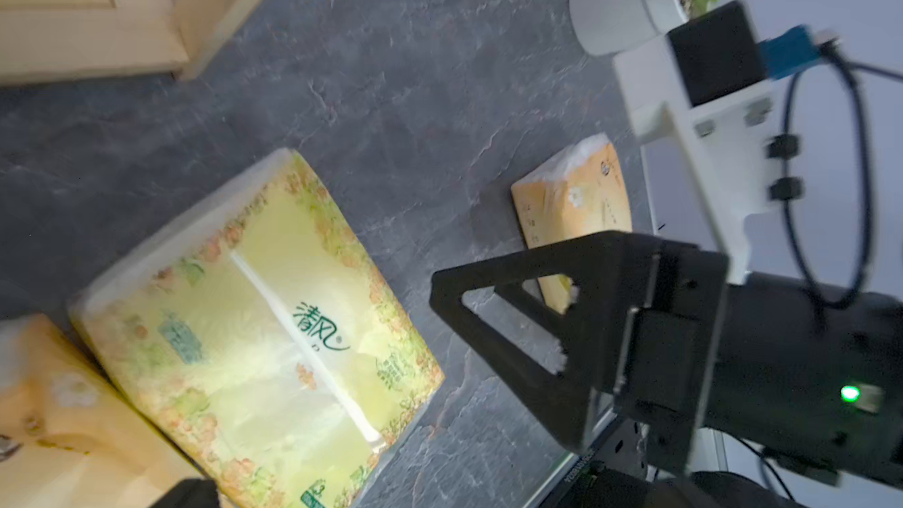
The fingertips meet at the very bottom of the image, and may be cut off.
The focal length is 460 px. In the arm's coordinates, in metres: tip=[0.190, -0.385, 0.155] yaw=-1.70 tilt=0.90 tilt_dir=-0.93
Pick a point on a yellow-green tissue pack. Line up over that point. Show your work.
Yellow-green tissue pack: at (249, 330)
Spot straight below the gripper: (251, 418)
Error right in the image ≈ -0.002 m
Error up in the image ≈ 0.030 m
Image right, in the arm's axes = (cos(yaw), sin(yaw)) = (cos(-1.70), sin(-1.70)) = (-0.129, -0.992)
Image up, in the arm's axes = (-sin(yaw), cos(yaw)) = (0.992, -0.129)
Move = error right × image right + error up × image up = -0.002 × (-0.129, -0.992) + 0.030 × (0.992, -0.129) = (0.030, -0.002) m
New position = tip + move = (0.190, -0.385) + (0.030, -0.002) = (0.220, -0.387) m
Length of the move = √(0.030² + (-0.002)²) = 0.030 m
Lined up already (within 0.02 m)? 0.030 ≥ 0.02, so no
